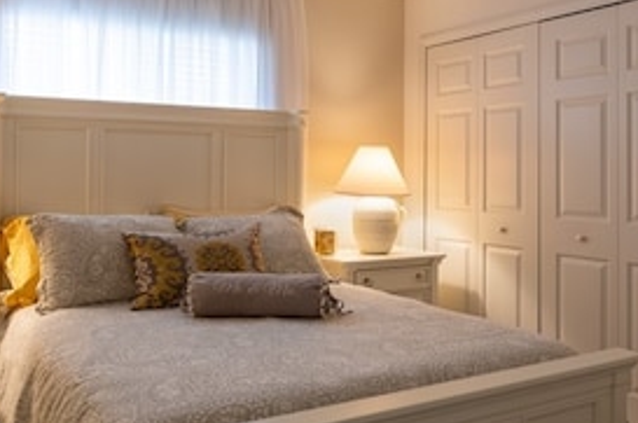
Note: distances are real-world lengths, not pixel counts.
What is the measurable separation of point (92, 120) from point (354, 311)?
5.47ft

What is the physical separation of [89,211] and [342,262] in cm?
138

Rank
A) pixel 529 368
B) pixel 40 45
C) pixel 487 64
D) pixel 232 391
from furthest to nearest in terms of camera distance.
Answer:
pixel 487 64
pixel 40 45
pixel 529 368
pixel 232 391

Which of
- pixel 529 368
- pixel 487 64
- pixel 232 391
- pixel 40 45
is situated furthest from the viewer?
pixel 487 64

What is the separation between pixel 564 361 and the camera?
2078 millimetres

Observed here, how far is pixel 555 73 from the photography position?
11.3 ft

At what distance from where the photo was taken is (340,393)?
1.72 meters

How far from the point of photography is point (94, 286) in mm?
2578

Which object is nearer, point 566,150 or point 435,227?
point 566,150

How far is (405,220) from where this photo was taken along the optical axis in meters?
4.44

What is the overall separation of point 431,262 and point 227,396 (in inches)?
96.6

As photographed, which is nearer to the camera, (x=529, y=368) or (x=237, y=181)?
(x=529, y=368)

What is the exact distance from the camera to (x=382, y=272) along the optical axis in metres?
3.72

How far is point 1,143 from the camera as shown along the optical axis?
117 inches

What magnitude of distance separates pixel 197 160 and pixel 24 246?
1014 mm

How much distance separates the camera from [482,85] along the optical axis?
3861 mm

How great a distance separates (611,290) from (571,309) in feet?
0.85

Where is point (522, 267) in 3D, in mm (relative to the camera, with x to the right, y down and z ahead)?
(1144, 304, 3679)

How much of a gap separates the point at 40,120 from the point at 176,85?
0.78 metres

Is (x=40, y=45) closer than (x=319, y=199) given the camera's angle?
Yes

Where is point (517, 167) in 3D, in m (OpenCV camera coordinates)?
(1.13, -0.27, 3.68)

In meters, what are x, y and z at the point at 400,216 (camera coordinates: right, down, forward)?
(0.51, 0.02, 4.09)

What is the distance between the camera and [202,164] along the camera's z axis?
3462 millimetres
